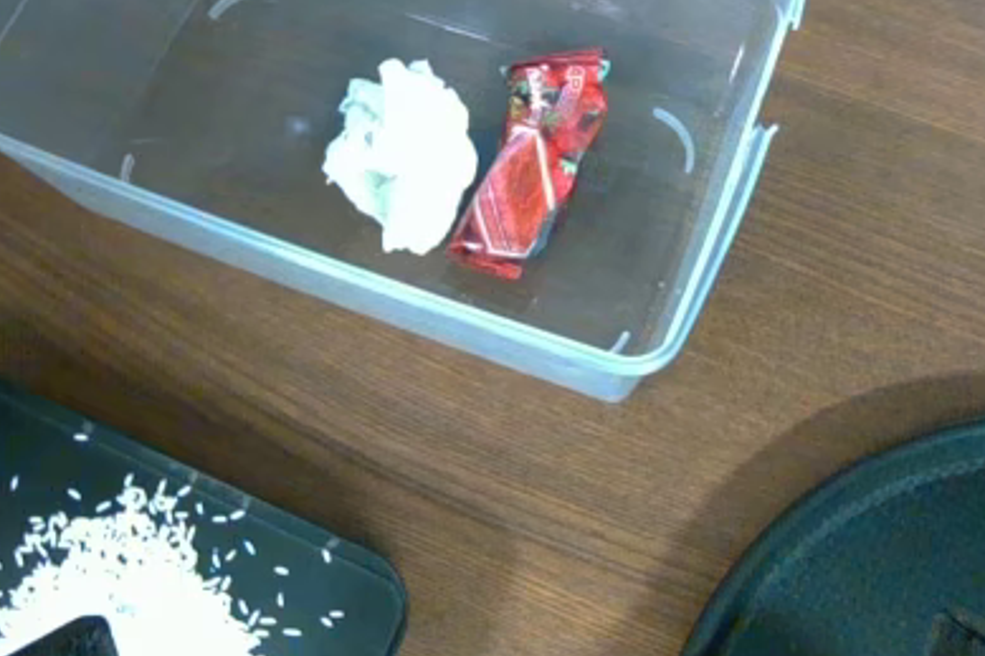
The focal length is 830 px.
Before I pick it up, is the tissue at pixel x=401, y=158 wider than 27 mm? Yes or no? yes
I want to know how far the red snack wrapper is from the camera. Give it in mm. 397
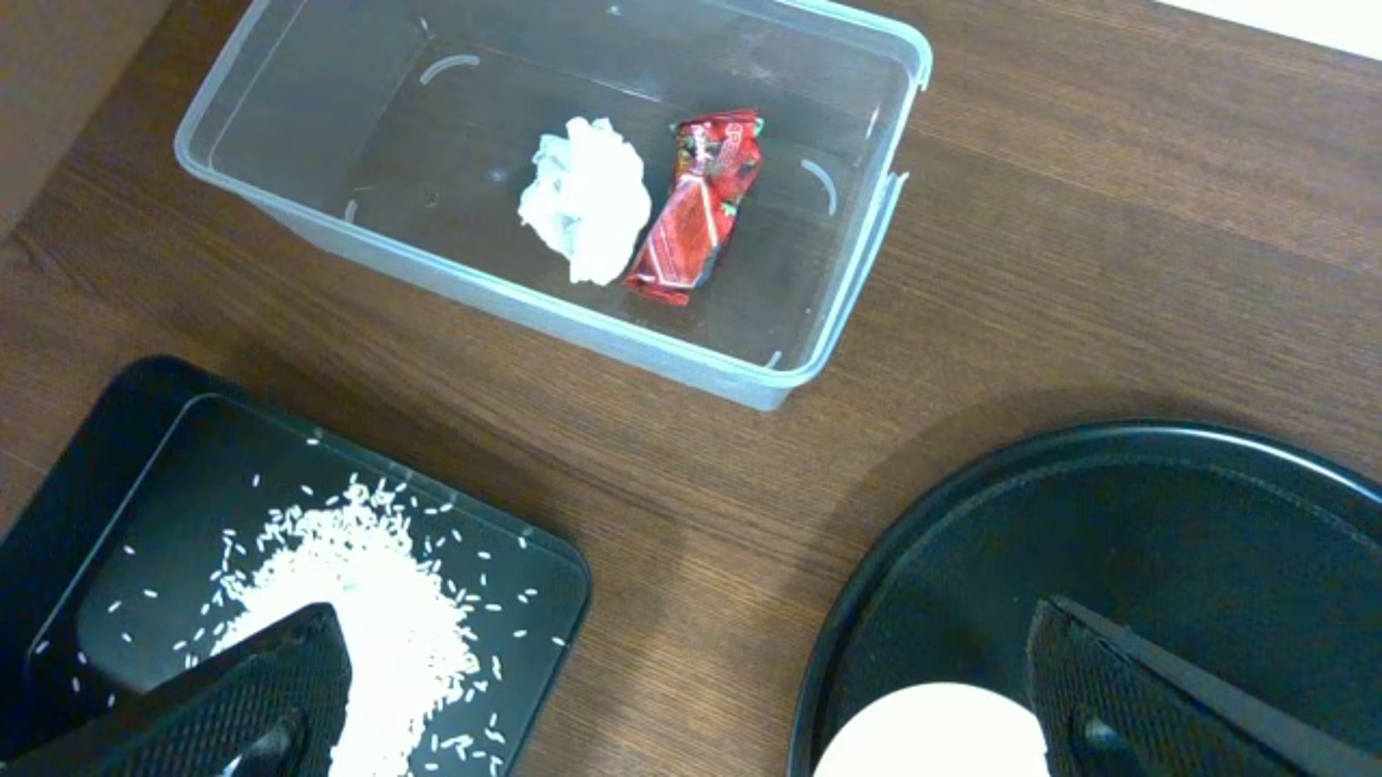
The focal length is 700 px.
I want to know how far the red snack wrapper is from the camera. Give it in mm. 394
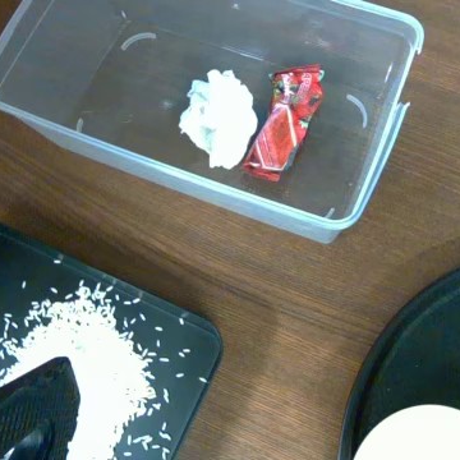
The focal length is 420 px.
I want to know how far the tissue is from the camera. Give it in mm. 373
